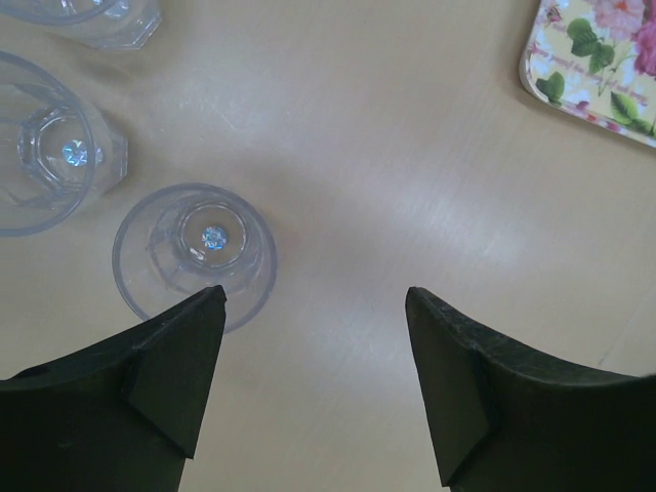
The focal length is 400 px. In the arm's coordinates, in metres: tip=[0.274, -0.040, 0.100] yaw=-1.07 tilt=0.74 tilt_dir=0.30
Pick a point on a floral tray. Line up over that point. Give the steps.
Floral tray: pixel (588, 60)
Going straight down, the gripper lands at: (293, 254)
Gap right in the picture ≈ 0.182 m
Gap up in the picture ≈ 0.114 m
Picture right, in the arm's axes = (cos(yaw), sin(yaw)) = (cos(-1.07), sin(-1.07)) = (0.480, -0.877)
Picture up, in the arm's axes = (-sin(yaw), cos(yaw)) = (0.877, 0.480)
Move = gap right × picture right + gap up × picture up = 0.182 × (0.480, -0.877) + 0.114 × (0.877, 0.480) = (0.187, -0.105) m
Target = tip + move = (0.274, -0.040) + (0.187, -0.105) = (0.461, -0.145) m
Length of the move = √(0.187² + (-0.105)²) = 0.214 m
Lined up before the move (within 0.02 m)? 0.214 ≥ 0.02, so no
